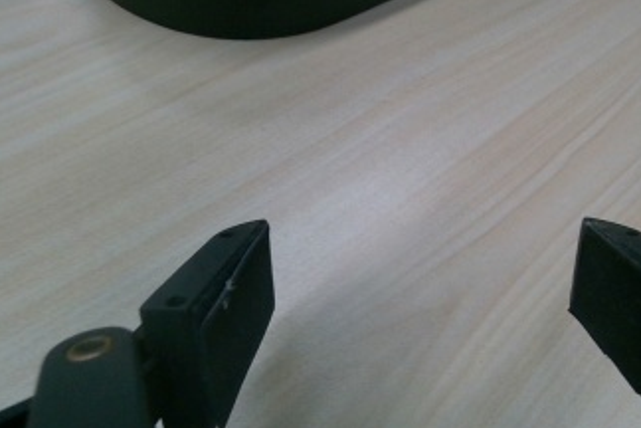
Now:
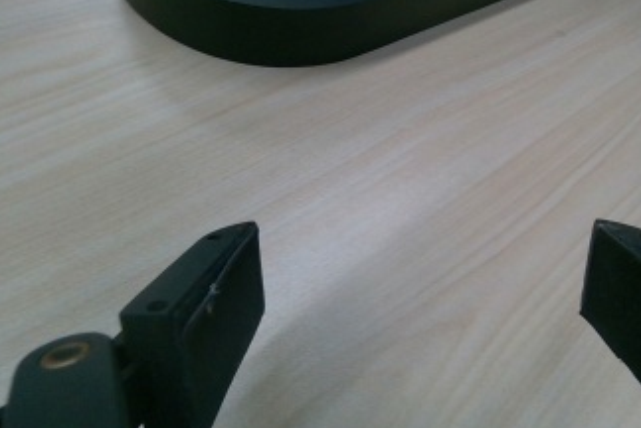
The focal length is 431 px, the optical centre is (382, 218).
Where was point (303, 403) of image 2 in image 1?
[273, 398]
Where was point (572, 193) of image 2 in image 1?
[569, 164]
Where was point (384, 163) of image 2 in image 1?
[363, 139]
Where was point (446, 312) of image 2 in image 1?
[428, 297]
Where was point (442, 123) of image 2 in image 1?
[426, 94]
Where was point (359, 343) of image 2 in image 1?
[333, 334]
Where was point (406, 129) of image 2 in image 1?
[387, 102]
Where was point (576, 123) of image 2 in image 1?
[575, 88]
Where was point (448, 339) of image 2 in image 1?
[430, 327]
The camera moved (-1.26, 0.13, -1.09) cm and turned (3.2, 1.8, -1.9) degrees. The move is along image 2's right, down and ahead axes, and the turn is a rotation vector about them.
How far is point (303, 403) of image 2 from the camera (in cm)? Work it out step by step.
Match in image 1: (273, 398)
Lens distortion: small
Corrected for the turn = (273, 398) rotated by (-3.2, -1.8, 1.9) degrees = (249, 425)
Disparity in x = 249 − 303 = -54 px
Pixels from centre = 249 − 382 = -133 px
Depth = (focal length × move right − pixels from centre × move ahead) ÷ disparity = (431 × (-1.26) − (-133) × (-1.09)) ÷ (-54) = (-543.06 − 144.97) ÷ (-54) = -688.03 ÷ (-54) = 12.7 cm
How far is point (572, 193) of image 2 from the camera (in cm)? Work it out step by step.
Match in image 1: (569, 164)
Lens distortion: small
Corrected for the turn = (569, 164) rotated by (-3.2, -1.8, 1.9) degrees = (553, 195)
Disparity in x = 553 − 572 = -19 px
Pixels from centre = 553 − 382 = 171 px
Depth = (focal length × move right − pixels from centre × move ahead) ÷ disparity = (431 × (-1.26) − 171 × (-1.09)) ÷ (-19) = (-543.06 − (-186.39)) ÷ (-19) = -356.67 ÷ (-19) = 18.8 cm
